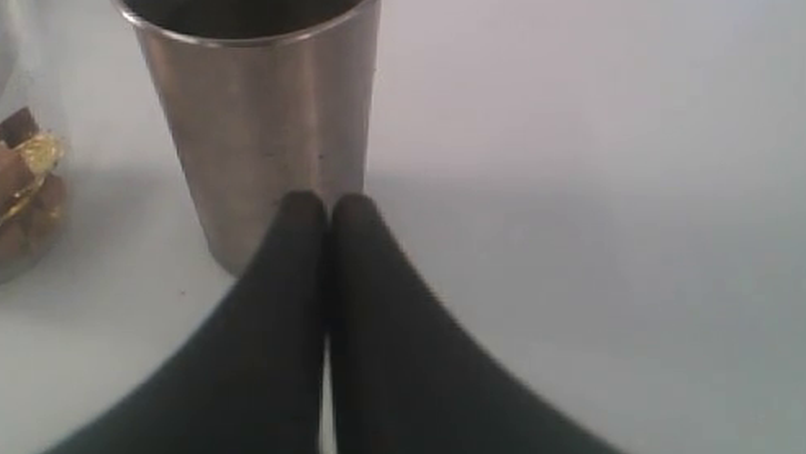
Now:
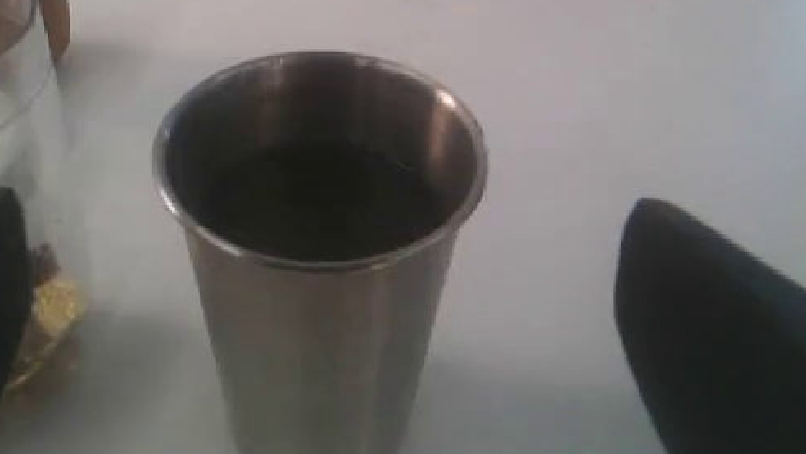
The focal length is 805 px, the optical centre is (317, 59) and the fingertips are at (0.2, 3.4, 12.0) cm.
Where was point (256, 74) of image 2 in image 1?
out of view
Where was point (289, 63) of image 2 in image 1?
out of view
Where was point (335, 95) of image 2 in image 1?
out of view
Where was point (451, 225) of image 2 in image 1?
[365, 5]
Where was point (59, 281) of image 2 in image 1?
[40, 136]
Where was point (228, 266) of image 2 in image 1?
[182, 57]
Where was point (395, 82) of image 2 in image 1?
out of view
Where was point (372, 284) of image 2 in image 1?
[301, 55]
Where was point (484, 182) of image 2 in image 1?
out of view
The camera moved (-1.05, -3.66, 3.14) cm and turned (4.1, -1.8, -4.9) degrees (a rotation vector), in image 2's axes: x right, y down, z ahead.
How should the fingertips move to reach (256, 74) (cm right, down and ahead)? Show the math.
Match in image 1: out of view, so can't triangulate
Estimated depth ≈ 24.8 cm
Right of the camera = (x − centre x) × depth ÷ focal length = (256 − 317) × 24.8 ÷ 805 = -1.9 cm
Down from the camera = (y − centre y) × depth ÷ focal length = (74 − 59) × 24.8 ÷ 805 = 0.5 cm
From the fingertips = (right, down, depth) − fingertips = (-1.9, 0.5, 24.8) − (0.2, 3.4, 12.0) = (-2.1, -2.9, 12.8) cm
Between the fingers? no
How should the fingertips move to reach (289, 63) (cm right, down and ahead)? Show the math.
Match in image 1: out of view, so can't triangulate
Estimated depth ≈ 25.0 cm
Right of the camera = (x − centre x) × depth ÷ focal length = (289 − 317) × 25.0 ÷ 805 = -0.9 cm
Down from the camera = (y − centre y) × depth ÷ focal length = (63 − 59) × 25.0 ÷ 805 = 0.1 cm
From the fingertips = (right, down, depth) − fingertips = (-0.9, 0.1, 25.0) − (0.2, 3.4, 12.0) = (-1.1, -3.3, 13.0) cm
Between the fingers? no
